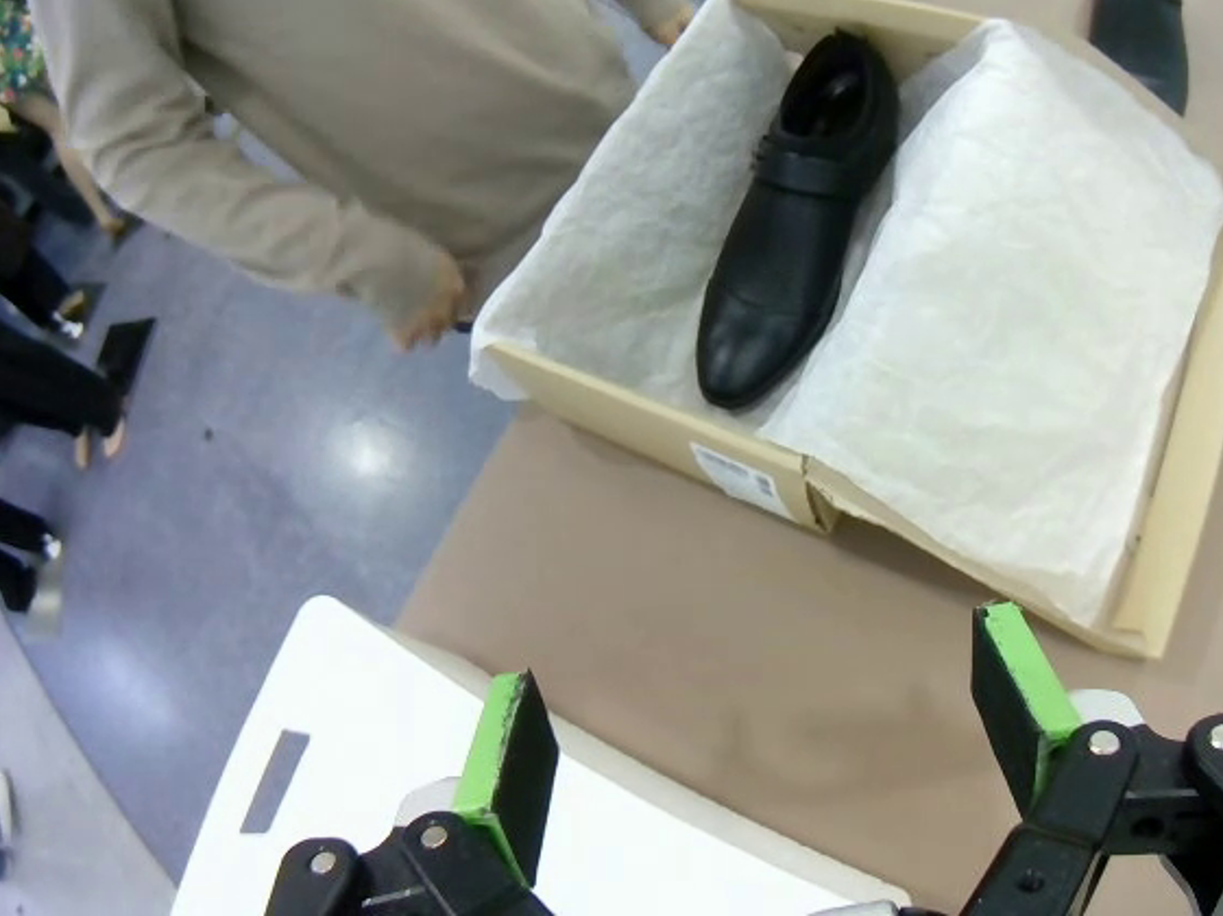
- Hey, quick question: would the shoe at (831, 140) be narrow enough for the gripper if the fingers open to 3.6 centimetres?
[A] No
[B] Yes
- [A]
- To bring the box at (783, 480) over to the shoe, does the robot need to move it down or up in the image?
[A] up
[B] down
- [A]
